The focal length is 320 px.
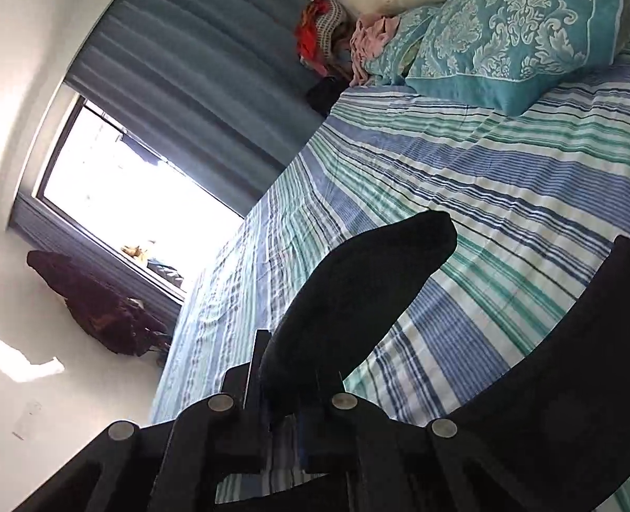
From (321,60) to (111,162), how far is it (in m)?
2.488

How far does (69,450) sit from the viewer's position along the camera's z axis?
145.7 cm

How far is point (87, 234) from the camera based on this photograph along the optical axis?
2667 millimetres

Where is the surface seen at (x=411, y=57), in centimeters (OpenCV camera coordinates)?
(31.3, -59.9, 82.7)

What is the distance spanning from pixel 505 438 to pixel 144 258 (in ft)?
12.062

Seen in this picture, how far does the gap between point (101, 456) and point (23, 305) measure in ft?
10.333

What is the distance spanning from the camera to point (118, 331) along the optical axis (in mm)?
2402

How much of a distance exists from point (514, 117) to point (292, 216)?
30.93 inches

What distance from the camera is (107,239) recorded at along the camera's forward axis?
299.3cm

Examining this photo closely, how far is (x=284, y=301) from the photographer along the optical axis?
730mm

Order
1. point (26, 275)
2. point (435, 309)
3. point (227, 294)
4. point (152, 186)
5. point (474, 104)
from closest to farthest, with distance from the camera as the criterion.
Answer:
point (435, 309)
point (474, 104)
point (227, 294)
point (26, 275)
point (152, 186)

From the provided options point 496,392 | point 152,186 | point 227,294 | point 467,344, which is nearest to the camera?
point 496,392

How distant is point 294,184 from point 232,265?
0.444 metres

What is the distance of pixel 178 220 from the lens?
3.400m

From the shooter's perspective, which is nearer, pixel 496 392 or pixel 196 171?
pixel 496 392

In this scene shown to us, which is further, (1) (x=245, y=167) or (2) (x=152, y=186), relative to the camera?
(2) (x=152, y=186)

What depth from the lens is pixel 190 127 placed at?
2289 millimetres

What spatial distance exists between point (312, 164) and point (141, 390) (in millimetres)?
2434

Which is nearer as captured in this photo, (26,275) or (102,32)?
(102,32)

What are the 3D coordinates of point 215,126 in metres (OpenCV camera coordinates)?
(-0.761, -1.028, 2.315)

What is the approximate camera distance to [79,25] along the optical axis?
1.583m

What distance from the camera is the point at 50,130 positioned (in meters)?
2.128

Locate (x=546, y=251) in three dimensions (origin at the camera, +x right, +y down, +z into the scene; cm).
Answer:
(22.8, -0.4, 25.8)
